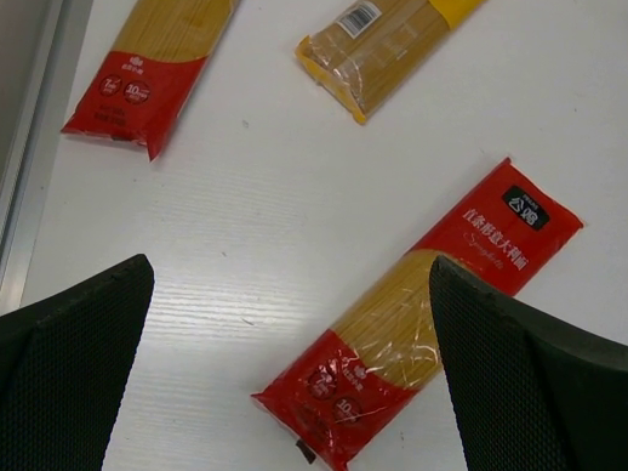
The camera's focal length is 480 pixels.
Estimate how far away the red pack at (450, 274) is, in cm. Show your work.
True span: about 27.4 cm
Endpoints: (299, 443), (532, 184)
Span in the image = sqrt((532 - 299)^2 + (443 - 184)^2) = 348 px
Distance from the camera = focal length * true span / span in the image = 480 * 27.4 / 348 = 37.8 cm
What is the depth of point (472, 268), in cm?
36.9
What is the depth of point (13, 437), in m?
0.08
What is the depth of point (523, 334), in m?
0.09
